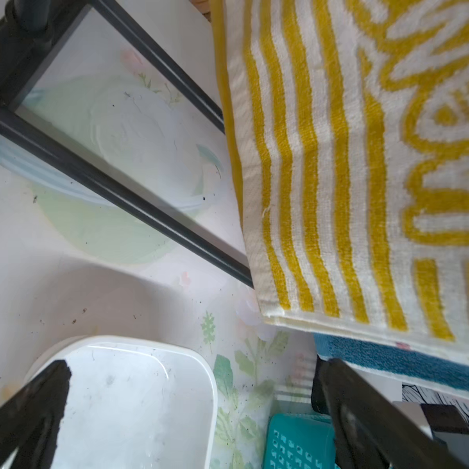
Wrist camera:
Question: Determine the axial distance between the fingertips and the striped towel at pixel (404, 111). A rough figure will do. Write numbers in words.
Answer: four centimetres

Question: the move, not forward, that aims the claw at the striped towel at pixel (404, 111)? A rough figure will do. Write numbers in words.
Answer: right eight centimetres, up eight centimetres

